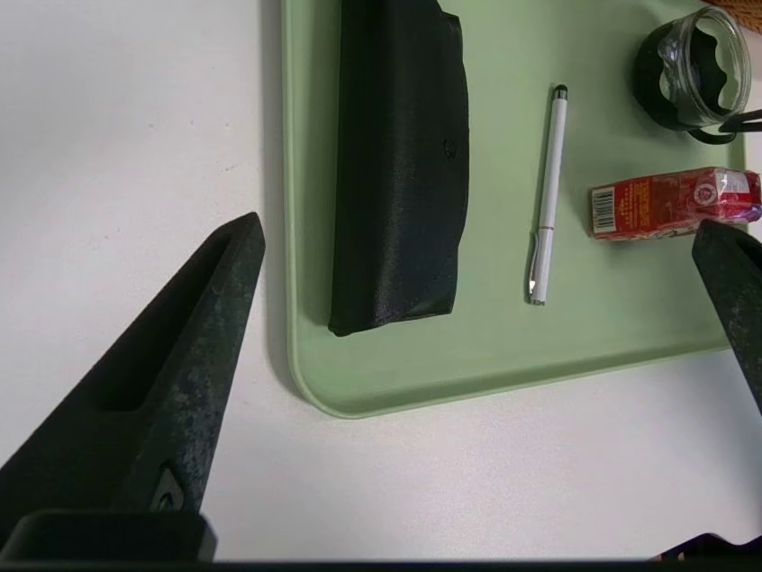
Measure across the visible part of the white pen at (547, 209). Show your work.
Real size ≈ 13.8 cm
Edge pixels: (535, 303), (563, 85)
Size in pixels = √((563 − 535)² + (303 − 85)²) = 220 px
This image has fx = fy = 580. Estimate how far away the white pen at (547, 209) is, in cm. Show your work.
Depth = focal length × real size ÷ size in pixels = 580 × 13.8 ÷ 220 = 36.4 cm
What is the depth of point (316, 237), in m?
0.279
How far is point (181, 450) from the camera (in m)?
0.081
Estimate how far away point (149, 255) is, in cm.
24.0
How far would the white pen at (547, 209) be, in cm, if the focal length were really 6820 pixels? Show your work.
Depth = focal length × real size ÷ size in pixels = 6820 × 13.8 ÷ 220 = 427.8 cm
